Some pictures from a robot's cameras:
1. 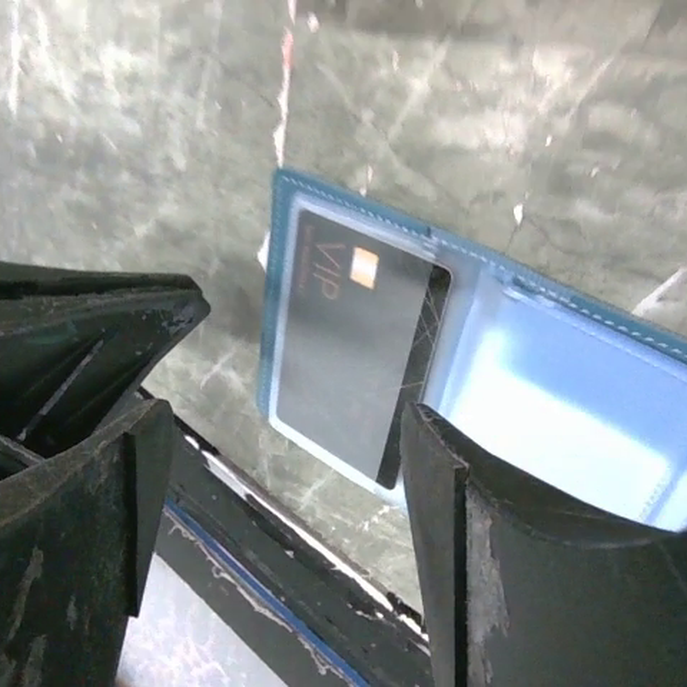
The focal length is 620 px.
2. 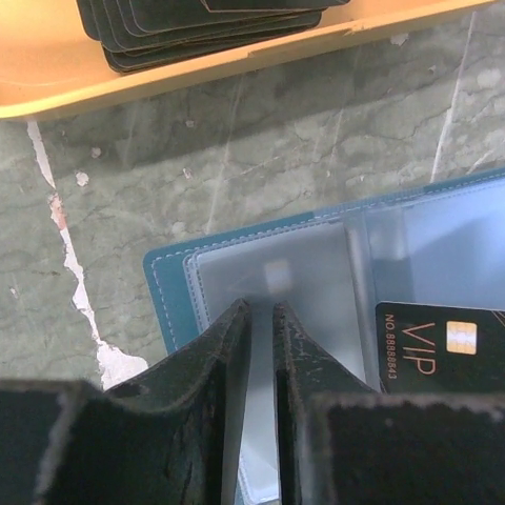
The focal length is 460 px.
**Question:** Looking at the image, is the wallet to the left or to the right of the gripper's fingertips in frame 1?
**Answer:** right

